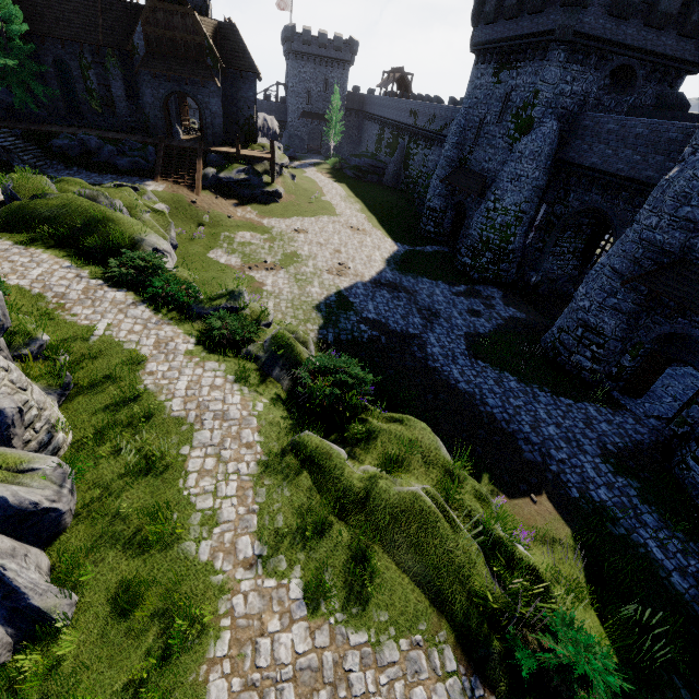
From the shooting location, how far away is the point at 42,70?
1088 inches

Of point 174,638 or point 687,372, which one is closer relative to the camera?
point 174,638

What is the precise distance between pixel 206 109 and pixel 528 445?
35.5 meters

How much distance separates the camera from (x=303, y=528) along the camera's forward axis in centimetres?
732

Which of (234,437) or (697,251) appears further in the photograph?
(697,251)

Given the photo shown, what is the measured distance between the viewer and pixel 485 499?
855cm

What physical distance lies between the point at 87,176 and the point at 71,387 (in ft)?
80.7

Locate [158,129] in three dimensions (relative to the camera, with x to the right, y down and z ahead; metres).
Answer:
(-16.66, -19.23, 30.55)

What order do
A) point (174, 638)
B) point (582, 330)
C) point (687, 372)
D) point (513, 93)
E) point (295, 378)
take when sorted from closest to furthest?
point (174, 638) → point (295, 378) → point (582, 330) → point (687, 372) → point (513, 93)

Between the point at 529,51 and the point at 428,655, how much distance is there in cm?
3021

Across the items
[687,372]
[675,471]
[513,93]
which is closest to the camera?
[675,471]

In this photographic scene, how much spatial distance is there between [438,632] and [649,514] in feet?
33.0

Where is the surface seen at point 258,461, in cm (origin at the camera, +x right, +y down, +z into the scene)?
(-222, 273, 851)

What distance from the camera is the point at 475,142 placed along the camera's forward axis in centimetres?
2708

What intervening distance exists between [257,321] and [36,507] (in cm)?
902

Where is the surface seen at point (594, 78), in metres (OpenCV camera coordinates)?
(14.71, -16.28, 20.97)

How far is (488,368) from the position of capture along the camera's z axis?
1720 cm

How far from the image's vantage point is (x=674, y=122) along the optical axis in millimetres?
16703

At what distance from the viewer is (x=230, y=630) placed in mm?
5867

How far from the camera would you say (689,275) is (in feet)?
44.2

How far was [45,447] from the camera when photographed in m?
7.33

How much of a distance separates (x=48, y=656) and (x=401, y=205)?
42959 millimetres

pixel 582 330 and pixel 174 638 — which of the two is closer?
pixel 174 638
